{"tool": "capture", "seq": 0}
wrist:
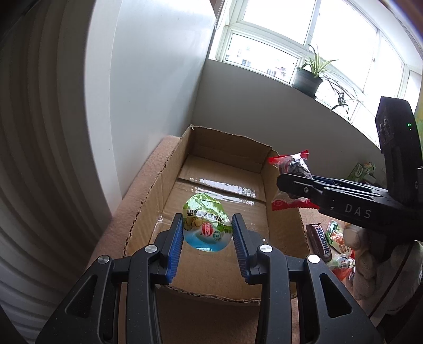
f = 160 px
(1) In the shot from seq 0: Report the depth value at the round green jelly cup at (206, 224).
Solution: 0.105 m.
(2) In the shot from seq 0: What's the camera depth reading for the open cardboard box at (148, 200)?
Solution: 0.144 m.
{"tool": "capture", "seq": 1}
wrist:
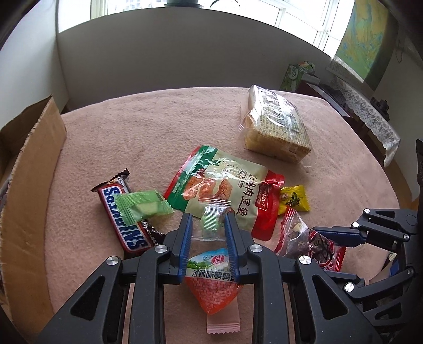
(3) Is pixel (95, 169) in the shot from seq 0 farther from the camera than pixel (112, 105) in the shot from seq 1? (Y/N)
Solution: N.
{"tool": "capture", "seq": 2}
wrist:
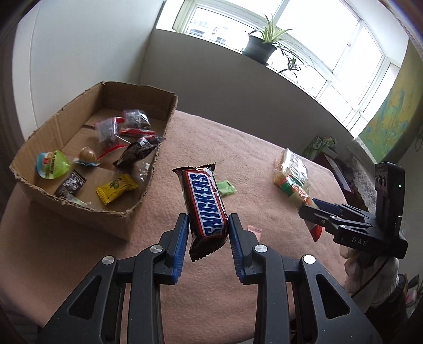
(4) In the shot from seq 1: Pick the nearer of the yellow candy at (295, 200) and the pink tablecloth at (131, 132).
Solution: The yellow candy.
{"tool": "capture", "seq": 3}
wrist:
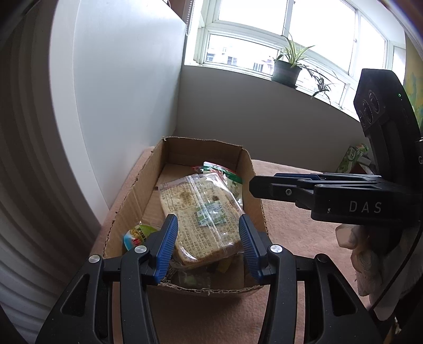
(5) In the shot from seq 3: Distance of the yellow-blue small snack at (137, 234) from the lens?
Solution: 0.175 m.
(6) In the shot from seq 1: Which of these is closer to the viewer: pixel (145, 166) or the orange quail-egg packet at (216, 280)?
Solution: The orange quail-egg packet at (216, 280).
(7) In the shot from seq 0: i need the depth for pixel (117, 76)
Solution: 0.118 m.
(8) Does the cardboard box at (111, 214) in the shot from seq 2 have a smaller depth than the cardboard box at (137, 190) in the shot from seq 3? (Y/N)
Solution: Y.
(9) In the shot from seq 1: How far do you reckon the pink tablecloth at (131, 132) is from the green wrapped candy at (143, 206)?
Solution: 0.108 m.
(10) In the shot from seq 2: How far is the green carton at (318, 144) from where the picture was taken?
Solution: 0.861 m.
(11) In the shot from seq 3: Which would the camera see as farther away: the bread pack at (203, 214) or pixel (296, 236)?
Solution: Pixel (296, 236).
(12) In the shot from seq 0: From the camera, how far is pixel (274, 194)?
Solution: 0.242 m.
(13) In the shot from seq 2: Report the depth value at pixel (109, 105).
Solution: 0.268 m.
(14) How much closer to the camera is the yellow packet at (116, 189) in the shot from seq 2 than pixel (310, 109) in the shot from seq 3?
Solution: 0.510 m.
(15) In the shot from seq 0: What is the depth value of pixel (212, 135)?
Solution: 0.288 m.
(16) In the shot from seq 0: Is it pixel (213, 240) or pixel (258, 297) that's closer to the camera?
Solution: Pixel (213, 240).
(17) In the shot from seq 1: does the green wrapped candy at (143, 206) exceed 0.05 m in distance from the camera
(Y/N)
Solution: Y.
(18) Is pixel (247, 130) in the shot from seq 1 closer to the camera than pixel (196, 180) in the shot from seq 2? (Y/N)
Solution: N.
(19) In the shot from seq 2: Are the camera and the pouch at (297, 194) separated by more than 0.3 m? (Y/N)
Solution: N.
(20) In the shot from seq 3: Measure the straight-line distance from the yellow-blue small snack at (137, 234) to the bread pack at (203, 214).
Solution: 0.087 m.
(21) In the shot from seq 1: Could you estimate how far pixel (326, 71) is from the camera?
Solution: 0.736 m.
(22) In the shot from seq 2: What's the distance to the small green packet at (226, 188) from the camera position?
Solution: 0.245 m.
